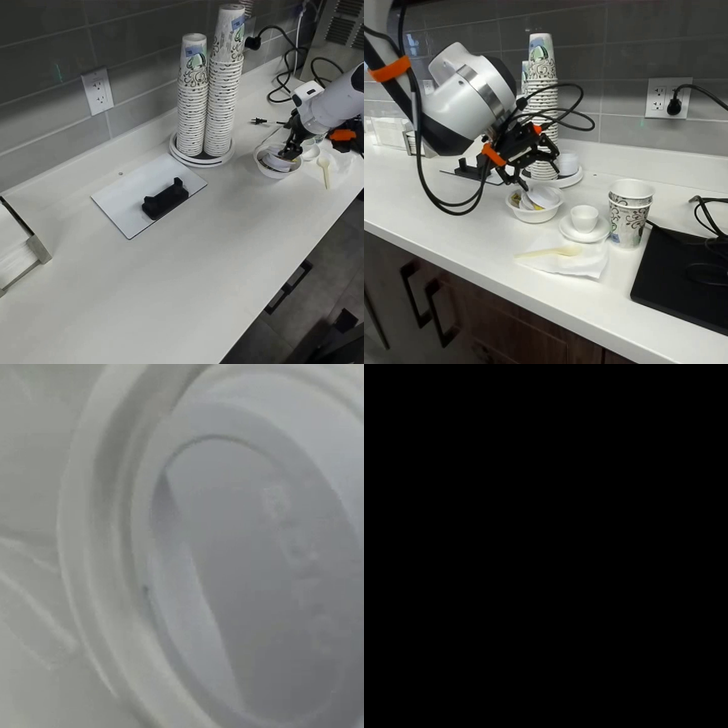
### Which is farther away in this picture, the surface at 232,426 or the surface at 3,475?
surface at 3,475

### Is the surface at 49,487 more distant from the camera than 10 centimetres? (yes/no)
Yes

### Depth estimate for the surface at 310,403, please. (in centimetres) Leave out the unit.
15.9

### Depth estimate for the surface at 70,398, please. (in centimetres) Leave out the unit.
26.1

### I want to know how far the surface at 44,527 is from the camera. (in centimetres) Leave out the unit.
28.9

